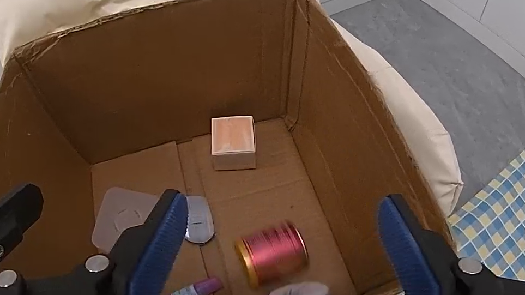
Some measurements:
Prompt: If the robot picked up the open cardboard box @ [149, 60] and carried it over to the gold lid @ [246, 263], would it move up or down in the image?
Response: down

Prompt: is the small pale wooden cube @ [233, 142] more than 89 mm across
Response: nope

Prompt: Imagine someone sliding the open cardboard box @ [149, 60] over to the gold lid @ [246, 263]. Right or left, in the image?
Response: right

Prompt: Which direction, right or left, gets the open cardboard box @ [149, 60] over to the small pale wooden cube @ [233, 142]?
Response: right

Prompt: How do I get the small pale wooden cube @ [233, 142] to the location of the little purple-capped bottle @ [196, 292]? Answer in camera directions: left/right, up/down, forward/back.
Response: left 31 mm, down 148 mm, back 87 mm

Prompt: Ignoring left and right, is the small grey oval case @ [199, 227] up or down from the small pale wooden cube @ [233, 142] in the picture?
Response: down

